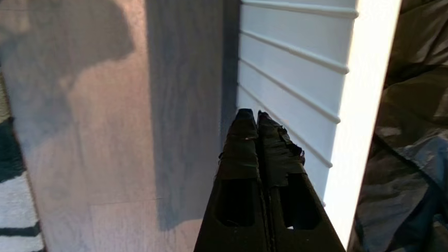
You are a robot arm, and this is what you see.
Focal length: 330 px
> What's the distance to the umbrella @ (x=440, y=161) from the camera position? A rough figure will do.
About 19cm
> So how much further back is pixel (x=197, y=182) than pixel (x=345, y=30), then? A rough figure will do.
About 48cm
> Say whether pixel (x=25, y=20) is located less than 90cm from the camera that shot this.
Yep
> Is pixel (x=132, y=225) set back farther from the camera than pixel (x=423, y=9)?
Yep
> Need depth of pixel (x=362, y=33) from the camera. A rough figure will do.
About 12cm
